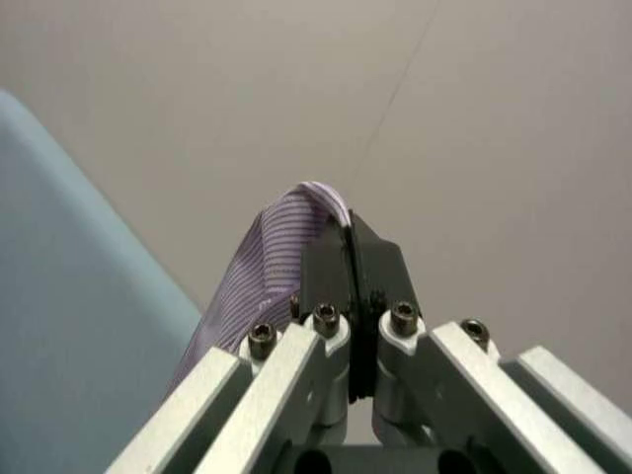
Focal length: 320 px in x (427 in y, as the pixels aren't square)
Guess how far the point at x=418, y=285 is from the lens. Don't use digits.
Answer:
Fifty-five centimetres
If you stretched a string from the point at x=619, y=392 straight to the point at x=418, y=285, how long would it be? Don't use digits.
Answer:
Twenty-eight centimetres
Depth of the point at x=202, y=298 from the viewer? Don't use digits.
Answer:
Sixty-eight centimetres
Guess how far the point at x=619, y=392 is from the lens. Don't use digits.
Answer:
Forty-three centimetres
